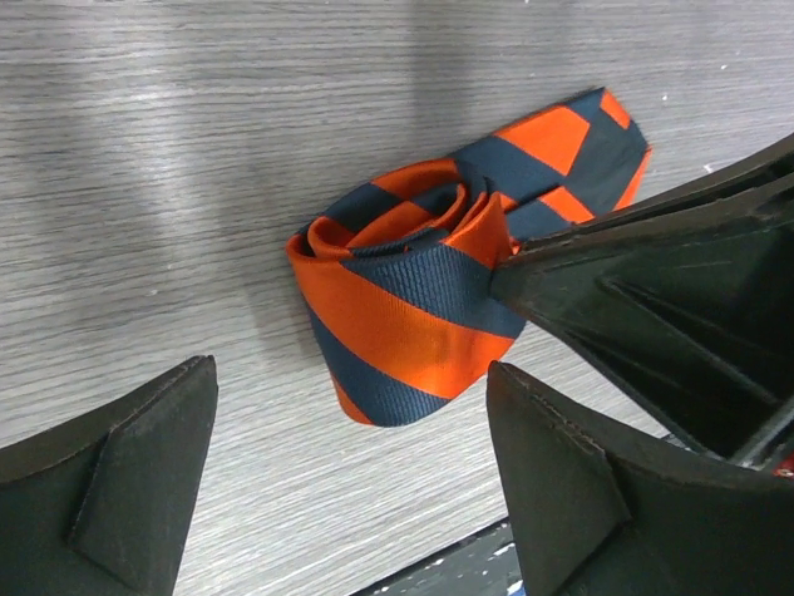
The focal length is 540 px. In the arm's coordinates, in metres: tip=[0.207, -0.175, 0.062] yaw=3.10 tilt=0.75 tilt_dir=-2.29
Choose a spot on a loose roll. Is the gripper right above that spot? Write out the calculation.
Loose roll: at (417, 301)
Spot straight below the gripper: (316, 344)
Offset right in the image ≈ 0.019 m
Offset up in the image ≈ 0.018 m
Image right, in the arm's axes = (cos(yaw), sin(yaw)) = (cos(3.10), sin(3.10)) = (-0.999, 0.042)
Image up, in the arm's axes = (-sin(yaw), cos(yaw)) = (-0.042, -0.999)
Move = offset right * image right + offset up * image up = 0.019 * (-0.999, 0.042) + 0.018 * (-0.042, -0.999) = (-0.020, -0.017) m
Target = tip + move = (0.207, -0.175) + (-0.020, -0.017) = (0.187, -0.192) m
Length of the move = sqrt((-0.020)^2 + (-0.017)^2) = 0.026 m
Lined up (within 0.02 m)? 0.026 >= 0.02, so no
